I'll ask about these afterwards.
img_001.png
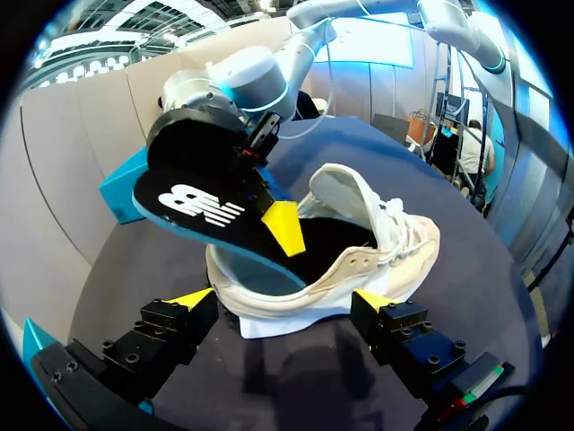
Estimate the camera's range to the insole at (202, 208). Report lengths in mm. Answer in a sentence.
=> The depth is 115 millimetres.
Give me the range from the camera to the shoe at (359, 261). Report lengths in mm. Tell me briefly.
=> Roughly 131 millimetres from the viewpoint.
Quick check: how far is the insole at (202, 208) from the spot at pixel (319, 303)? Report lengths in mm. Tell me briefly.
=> Just about 115 millimetres.
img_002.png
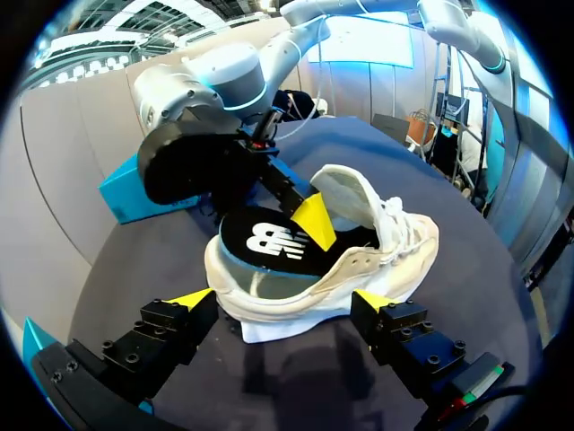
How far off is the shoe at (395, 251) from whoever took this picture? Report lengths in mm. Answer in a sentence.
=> It's 137 millimetres away.
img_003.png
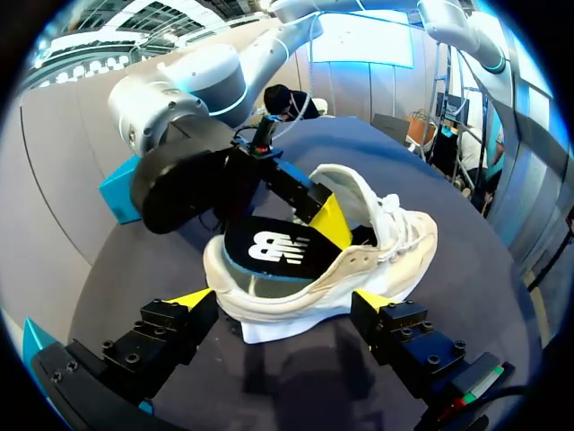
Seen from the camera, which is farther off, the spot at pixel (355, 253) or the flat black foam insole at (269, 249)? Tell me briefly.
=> Probably the flat black foam insole at (269, 249).
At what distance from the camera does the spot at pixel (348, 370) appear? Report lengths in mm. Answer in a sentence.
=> The spot at pixel (348, 370) sits about 143 millimetres away.
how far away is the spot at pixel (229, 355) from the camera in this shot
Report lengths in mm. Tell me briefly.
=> Close to 170 millimetres.
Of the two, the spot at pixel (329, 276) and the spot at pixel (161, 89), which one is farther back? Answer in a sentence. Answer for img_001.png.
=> It would be the spot at pixel (161, 89).
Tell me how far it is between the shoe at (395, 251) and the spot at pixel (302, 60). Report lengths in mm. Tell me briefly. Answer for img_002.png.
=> 2339 millimetres
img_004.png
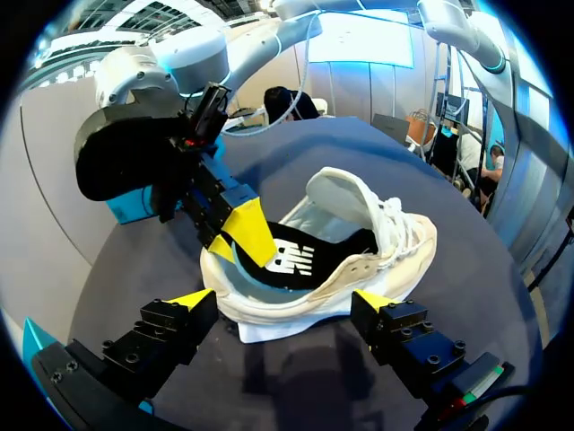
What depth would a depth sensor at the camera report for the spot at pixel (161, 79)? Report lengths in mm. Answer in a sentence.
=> The camera is 118 millimetres from the spot at pixel (161, 79).
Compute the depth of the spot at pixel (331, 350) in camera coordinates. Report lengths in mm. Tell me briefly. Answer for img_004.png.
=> 165 millimetres, roughly.
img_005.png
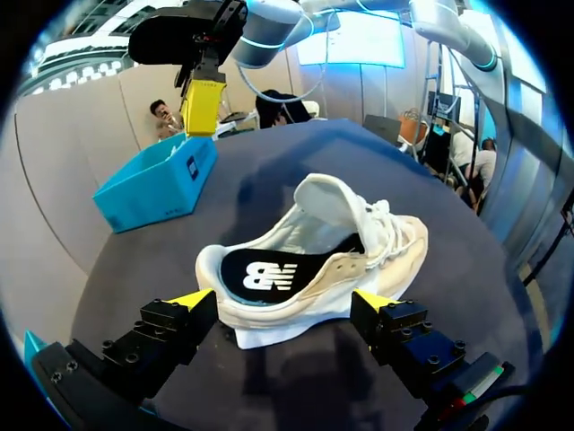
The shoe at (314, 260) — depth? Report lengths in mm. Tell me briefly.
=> Estimated at 194 millimetres.
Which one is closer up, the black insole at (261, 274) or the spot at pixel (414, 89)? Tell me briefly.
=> The black insole at (261, 274), by the look of it.
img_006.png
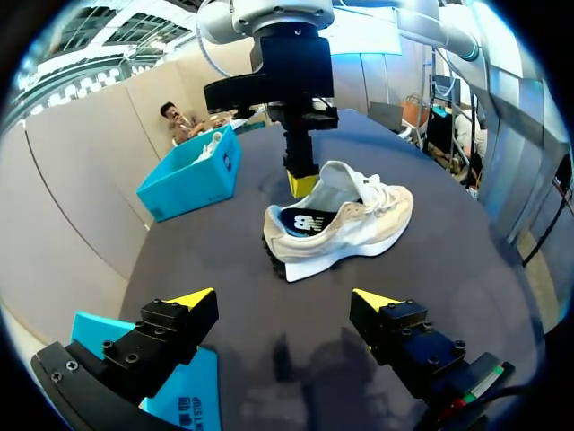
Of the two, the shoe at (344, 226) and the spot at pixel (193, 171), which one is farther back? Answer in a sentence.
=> The spot at pixel (193, 171) is deeper.
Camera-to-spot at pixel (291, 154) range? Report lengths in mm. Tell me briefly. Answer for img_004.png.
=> Looks like 550 millimetres.
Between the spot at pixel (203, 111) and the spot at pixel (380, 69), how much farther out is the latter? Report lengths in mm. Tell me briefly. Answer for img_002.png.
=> Roughly 1251 millimetres farther from the camera.
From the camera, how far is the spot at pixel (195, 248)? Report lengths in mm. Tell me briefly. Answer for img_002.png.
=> 308 millimetres from the camera.
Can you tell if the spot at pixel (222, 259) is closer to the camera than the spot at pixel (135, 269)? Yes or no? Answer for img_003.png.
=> yes
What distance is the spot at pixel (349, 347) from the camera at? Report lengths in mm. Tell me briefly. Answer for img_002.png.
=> Around 163 millimetres.
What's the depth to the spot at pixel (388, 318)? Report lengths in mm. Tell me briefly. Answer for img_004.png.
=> Somewhere near 60 millimetres.
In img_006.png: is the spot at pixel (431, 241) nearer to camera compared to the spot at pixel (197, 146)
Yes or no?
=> yes
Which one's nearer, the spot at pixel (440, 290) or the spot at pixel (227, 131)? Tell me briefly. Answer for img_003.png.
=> the spot at pixel (227, 131)
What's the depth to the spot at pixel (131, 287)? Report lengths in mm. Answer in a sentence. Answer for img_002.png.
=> It's roughly 248 millimetres from the lens.
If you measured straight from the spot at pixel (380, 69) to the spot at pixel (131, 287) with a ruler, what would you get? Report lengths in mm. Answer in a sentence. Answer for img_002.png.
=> It's about 2520 millimetres.
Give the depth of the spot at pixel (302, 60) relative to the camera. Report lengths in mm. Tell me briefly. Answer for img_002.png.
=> Approximately 1583 millimetres.
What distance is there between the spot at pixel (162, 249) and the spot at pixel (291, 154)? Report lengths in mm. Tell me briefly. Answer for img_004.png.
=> Roughly 435 millimetres.
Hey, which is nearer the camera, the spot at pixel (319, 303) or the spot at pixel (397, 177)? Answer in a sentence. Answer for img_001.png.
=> The spot at pixel (319, 303) is closest.
